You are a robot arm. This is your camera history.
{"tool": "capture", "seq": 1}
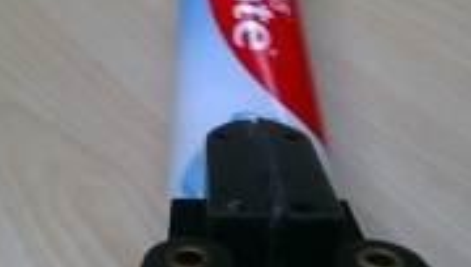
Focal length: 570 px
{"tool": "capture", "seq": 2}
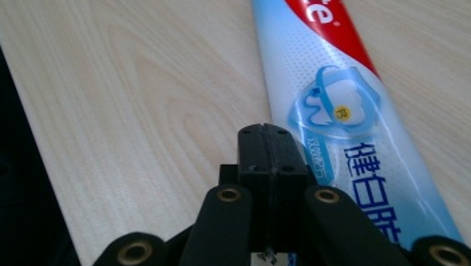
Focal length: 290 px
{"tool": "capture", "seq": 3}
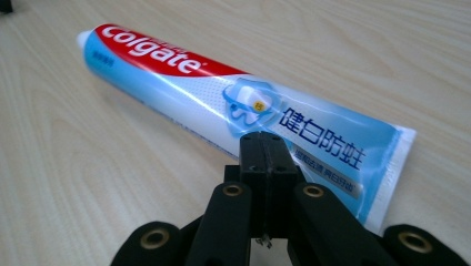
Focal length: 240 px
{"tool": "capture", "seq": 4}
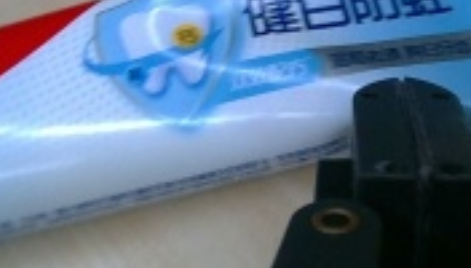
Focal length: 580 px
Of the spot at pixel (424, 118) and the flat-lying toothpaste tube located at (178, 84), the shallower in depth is the spot at pixel (424, 118).
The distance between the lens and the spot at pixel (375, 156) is 77 mm.
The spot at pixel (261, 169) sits 120 mm from the camera.
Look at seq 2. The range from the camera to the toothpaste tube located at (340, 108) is 112 mm.
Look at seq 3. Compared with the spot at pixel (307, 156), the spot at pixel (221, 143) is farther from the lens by 24 mm.
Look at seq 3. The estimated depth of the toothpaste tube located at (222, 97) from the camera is 117 mm.
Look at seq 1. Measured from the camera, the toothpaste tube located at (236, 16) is 166 mm away.
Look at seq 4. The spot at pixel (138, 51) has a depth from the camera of 119 mm.
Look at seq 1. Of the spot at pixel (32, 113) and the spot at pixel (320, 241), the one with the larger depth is the spot at pixel (32, 113).
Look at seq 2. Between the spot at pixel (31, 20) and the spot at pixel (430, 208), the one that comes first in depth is the spot at pixel (430, 208).
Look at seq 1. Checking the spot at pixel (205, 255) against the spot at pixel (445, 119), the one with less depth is the spot at pixel (205, 255).
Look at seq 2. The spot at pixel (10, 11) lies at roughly 213 mm from the camera.
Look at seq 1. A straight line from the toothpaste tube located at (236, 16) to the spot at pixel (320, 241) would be 103 mm long.
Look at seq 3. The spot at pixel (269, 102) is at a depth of 102 mm.
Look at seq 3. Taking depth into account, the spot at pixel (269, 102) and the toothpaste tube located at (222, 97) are 26 mm apart.
